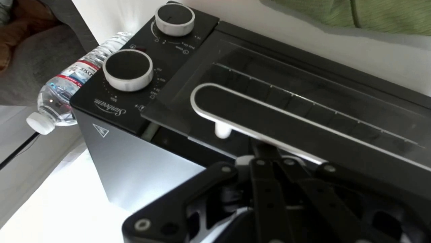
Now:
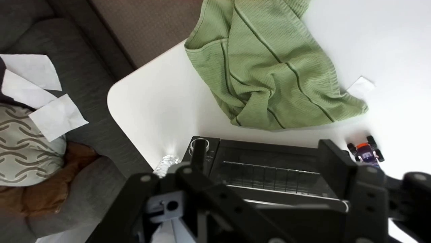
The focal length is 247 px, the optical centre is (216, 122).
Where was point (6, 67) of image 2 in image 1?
out of view
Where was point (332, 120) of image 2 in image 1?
out of view
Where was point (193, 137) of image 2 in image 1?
[169, 2]
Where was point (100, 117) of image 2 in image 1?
out of view
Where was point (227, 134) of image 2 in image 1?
[235, 15]
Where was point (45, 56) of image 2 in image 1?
out of view
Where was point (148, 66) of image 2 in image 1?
out of view
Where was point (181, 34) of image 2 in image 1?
out of view
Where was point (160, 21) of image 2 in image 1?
out of view
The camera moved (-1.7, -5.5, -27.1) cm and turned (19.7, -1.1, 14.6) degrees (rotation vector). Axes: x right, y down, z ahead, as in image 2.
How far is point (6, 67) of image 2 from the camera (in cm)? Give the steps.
In image 1: out of view, so can't triangulate
Estimated depth ≈ 106.7 cm
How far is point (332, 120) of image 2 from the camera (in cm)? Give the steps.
In image 1: out of view, so can't triangulate
Estimated depth ≈ 49.9 cm
